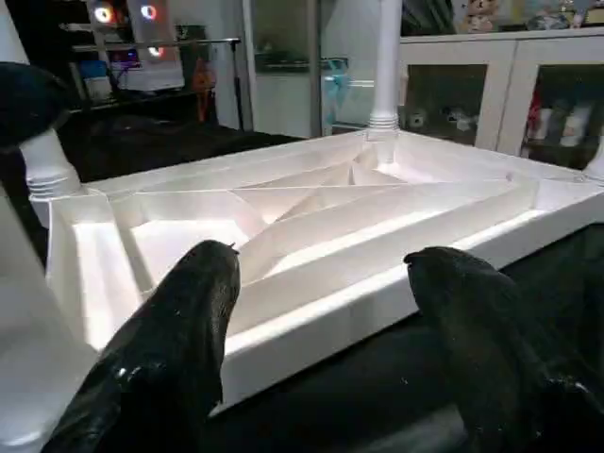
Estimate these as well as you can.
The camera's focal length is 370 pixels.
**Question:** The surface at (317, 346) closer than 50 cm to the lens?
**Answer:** yes

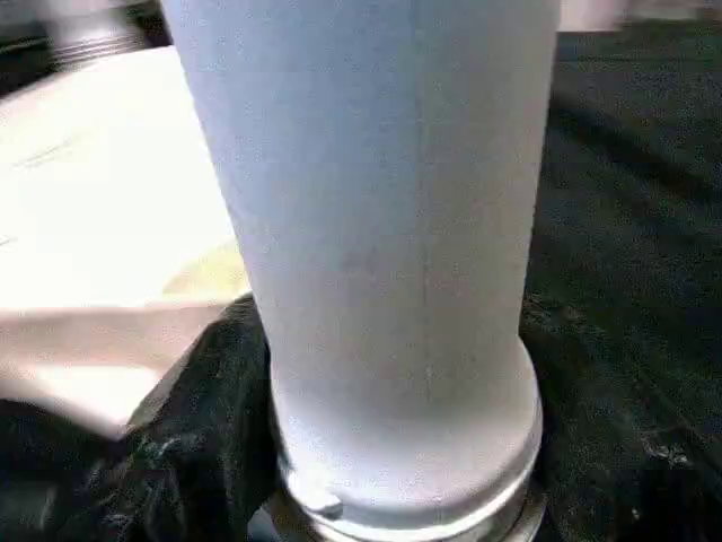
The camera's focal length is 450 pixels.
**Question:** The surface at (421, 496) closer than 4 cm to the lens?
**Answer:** no

